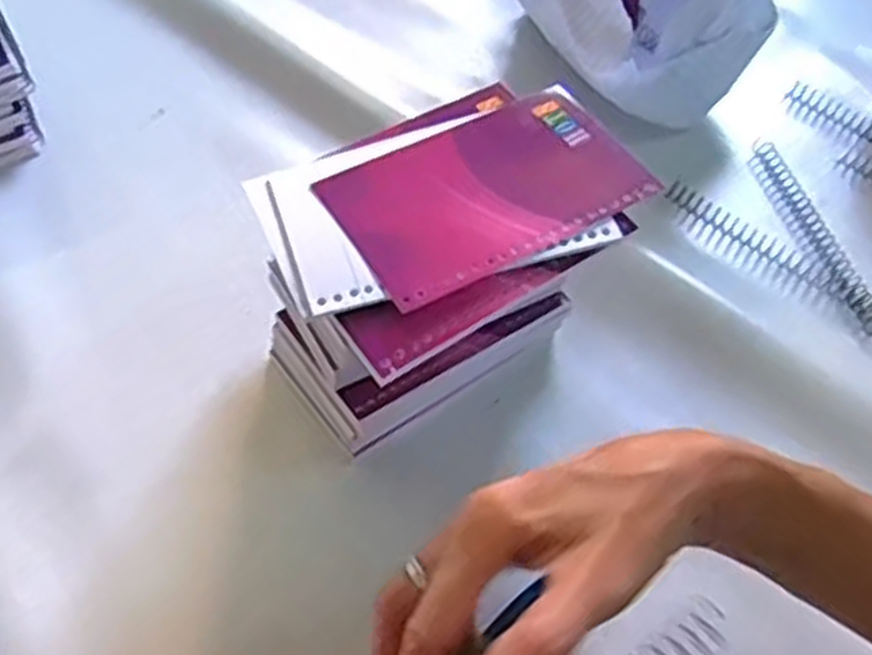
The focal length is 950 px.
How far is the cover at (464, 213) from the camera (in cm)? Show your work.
Endpoints: (355, 250), (619, 141)
Physical size ≈ 12.0 cm
Size in pixels = √((619 − 355)² + (250 − 141)²) = 286 px
Distance from the camera = focal length × physical size ÷ size in pixels = 950 × 12.0 ÷ 286 = 39.9 cm
